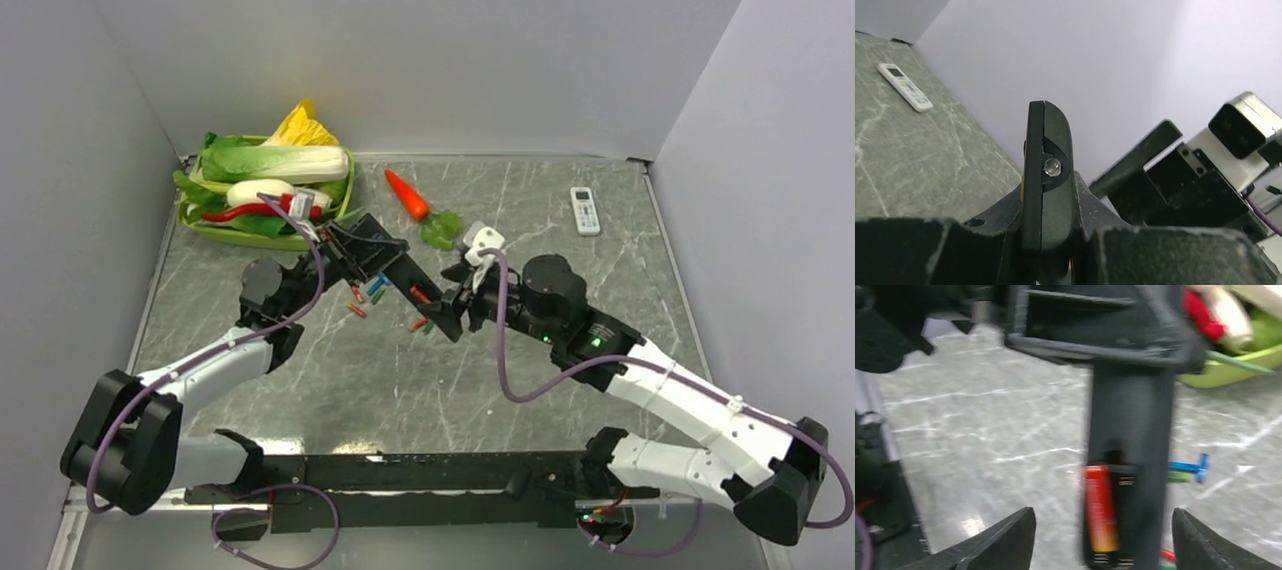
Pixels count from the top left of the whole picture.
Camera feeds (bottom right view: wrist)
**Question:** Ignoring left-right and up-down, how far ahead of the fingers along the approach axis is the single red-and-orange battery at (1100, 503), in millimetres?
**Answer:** 11 millimetres.

